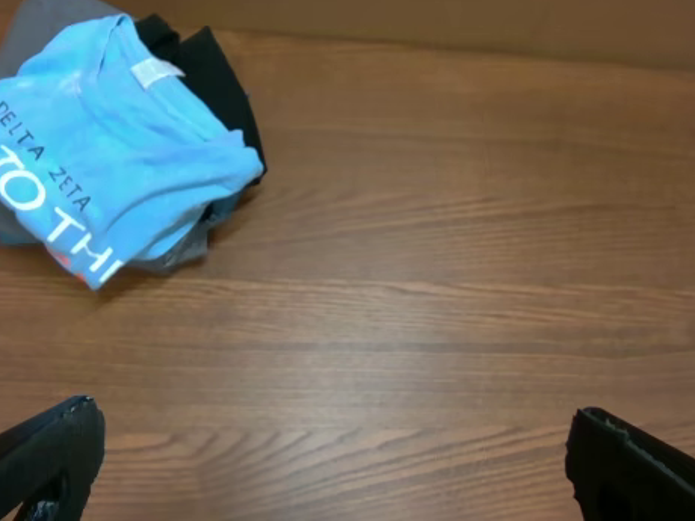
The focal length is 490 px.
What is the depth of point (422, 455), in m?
0.505
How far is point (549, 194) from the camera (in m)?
0.661
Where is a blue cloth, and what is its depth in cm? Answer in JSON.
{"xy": [97, 145], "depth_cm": 44.4}
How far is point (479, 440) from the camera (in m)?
0.519
